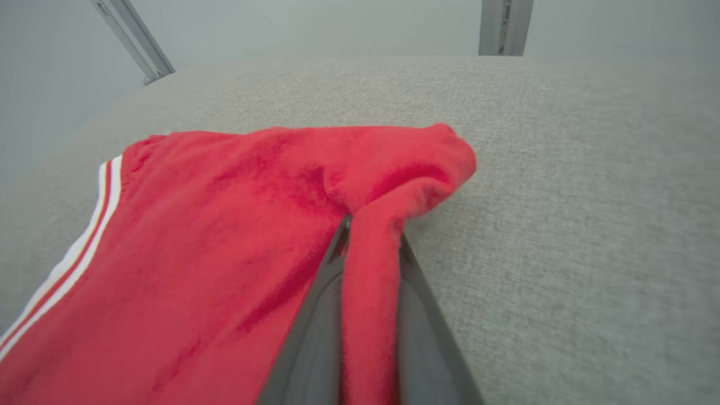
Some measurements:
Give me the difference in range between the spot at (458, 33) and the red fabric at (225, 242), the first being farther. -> About 14.7 inches.
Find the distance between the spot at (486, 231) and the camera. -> About 4.9 inches.
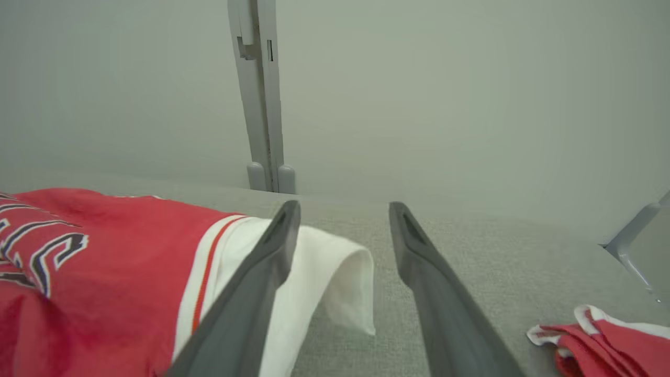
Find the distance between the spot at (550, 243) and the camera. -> About 11.7 inches.
